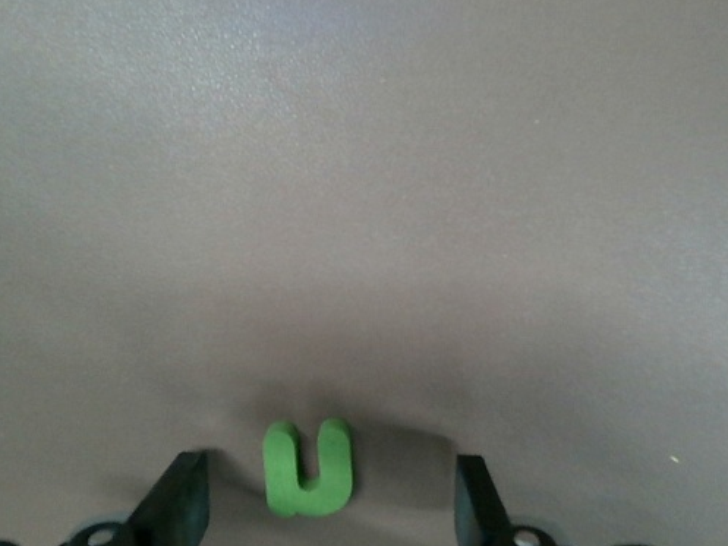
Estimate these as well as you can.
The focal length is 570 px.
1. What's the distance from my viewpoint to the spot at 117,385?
6.2 in
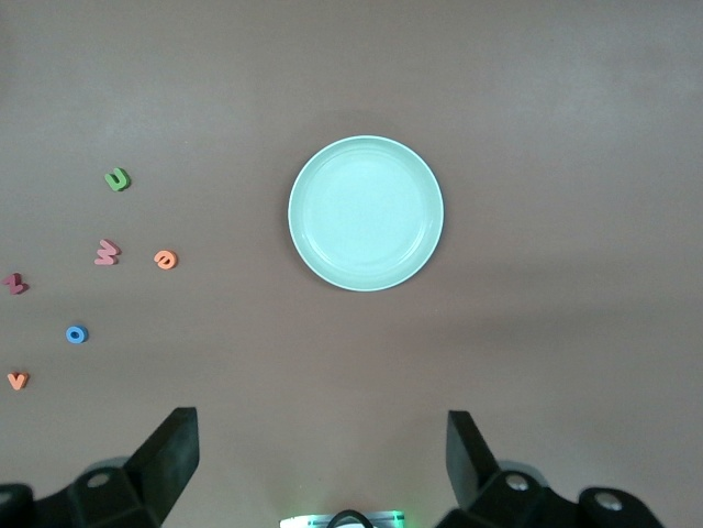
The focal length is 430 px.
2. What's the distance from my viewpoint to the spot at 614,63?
20.9 in
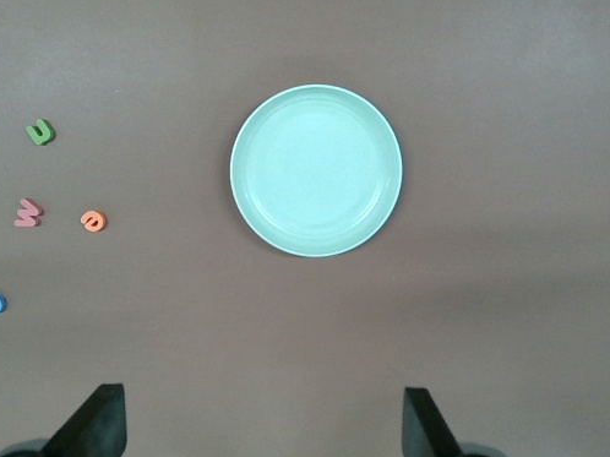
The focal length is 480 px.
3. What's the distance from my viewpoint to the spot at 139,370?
24.3 in
